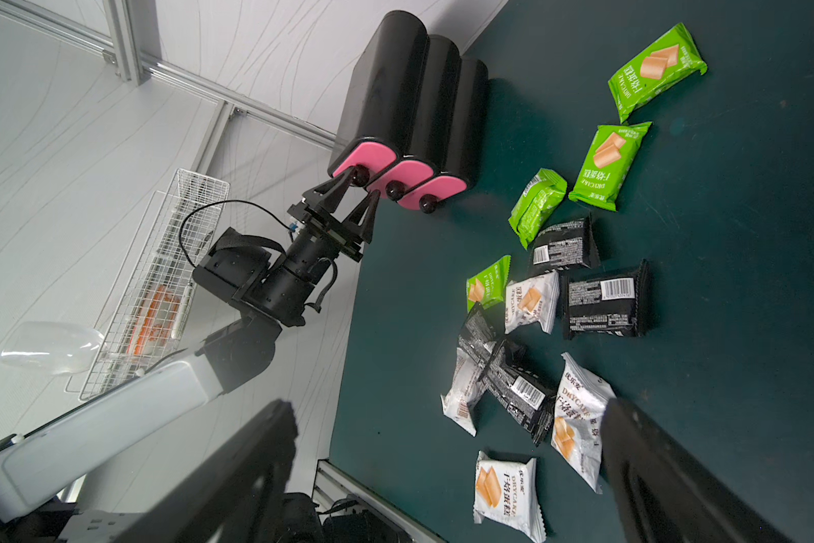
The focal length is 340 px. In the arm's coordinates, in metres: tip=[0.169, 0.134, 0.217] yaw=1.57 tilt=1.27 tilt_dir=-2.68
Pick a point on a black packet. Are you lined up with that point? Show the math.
Black packet: pixel (562, 250)
Spot straight below the gripper: (749, 446)
Gap right in the image ≈ -0.081 m
Gap up in the image ≈ 0.151 m
Image right, in the arm's axes = (cos(yaw), sin(yaw)) = (cos(1.57), sin(1.57)) = (0.001, 1.000)
Image up, in the arm's axes = (-sin(yaw), cos(yaw)) = (-1.000, 0.001)
Move = gap right * image right + gap up * image up = -0.081 * (0.001, 1.000) + 0.151 * (-1.000, 0.001) = (-0.151, -0.081) m
New position = tip + move = (0.169, 0.134) + (-0.151, -0.081) = (0.018, 0.053) m
Length of the move = sqrt((-0.151)^2 + (-0.081)^2) = 0.171 m
Lined up (within 0.02 m)? 0.171 >= 0.02, so no
